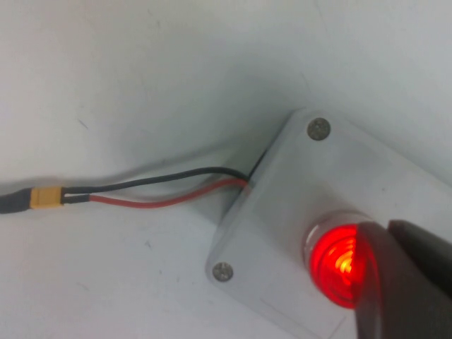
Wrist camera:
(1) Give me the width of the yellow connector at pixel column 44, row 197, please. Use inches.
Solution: About 0.4 in.
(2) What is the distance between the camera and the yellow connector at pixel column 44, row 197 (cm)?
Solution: About 22.3 cm.
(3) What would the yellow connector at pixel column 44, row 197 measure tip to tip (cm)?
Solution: About 1.6 cm.
